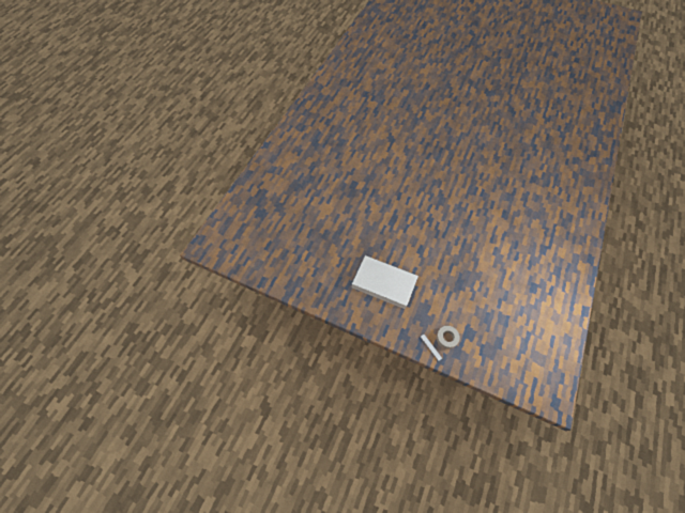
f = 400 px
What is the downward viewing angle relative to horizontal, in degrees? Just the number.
62

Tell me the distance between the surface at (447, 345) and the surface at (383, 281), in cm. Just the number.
25

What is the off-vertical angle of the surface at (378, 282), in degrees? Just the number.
90

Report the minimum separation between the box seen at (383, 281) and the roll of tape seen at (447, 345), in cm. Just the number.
11

